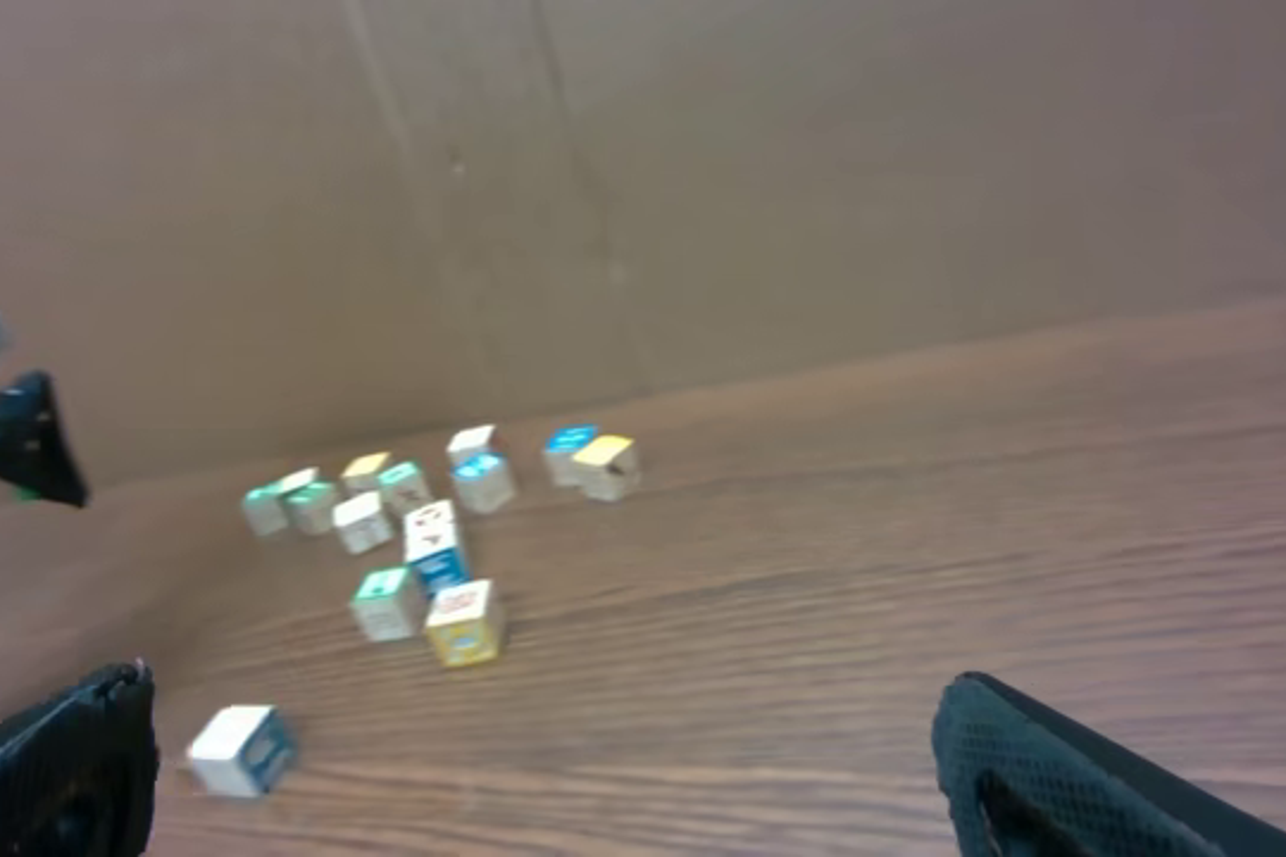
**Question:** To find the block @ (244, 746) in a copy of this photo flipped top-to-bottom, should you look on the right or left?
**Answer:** Left

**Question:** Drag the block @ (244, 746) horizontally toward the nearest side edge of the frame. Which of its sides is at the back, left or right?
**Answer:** Right

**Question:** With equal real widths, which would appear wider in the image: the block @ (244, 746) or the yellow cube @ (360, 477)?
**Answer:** The block

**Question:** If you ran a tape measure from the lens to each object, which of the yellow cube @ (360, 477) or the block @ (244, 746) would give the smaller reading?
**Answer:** The block

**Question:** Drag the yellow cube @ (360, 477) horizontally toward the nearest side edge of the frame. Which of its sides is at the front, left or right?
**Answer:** Left

